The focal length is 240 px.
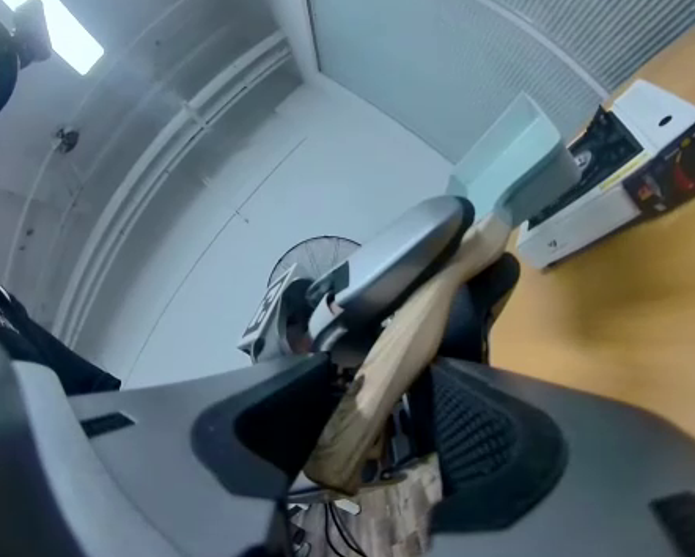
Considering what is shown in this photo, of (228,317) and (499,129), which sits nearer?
(499,129)

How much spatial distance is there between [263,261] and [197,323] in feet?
2.806

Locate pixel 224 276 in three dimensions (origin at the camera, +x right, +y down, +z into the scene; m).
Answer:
(-1.065, 0.002, 1.981)

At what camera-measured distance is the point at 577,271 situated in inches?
10.44

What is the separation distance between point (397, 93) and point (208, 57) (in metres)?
1.772

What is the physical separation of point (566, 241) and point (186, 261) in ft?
8.285

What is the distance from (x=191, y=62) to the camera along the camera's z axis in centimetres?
138.7

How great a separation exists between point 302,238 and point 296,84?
1.623m

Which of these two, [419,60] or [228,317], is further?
[228,317]

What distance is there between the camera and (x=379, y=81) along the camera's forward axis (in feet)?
4.187

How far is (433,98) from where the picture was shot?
1.115m

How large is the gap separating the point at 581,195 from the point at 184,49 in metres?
2.721

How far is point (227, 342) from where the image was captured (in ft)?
6.502

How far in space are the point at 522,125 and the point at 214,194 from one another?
2381 millimetres

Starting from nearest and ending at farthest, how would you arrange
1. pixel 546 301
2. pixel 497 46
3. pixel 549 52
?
pixel 546 301 → pixel 549 52 → pixel 497 46

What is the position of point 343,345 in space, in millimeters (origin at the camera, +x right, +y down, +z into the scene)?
(-2, 36, 129)

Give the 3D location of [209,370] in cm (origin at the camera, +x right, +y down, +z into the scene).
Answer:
(-122.9, 84.6, 200.1)

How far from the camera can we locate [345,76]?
1.467 metres

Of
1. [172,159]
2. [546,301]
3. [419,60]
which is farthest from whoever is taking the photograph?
[172,159]

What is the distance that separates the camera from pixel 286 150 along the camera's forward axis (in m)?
1.914

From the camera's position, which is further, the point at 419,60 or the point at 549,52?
the point at 419,60

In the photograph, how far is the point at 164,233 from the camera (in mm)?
2040

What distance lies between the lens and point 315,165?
1863mm
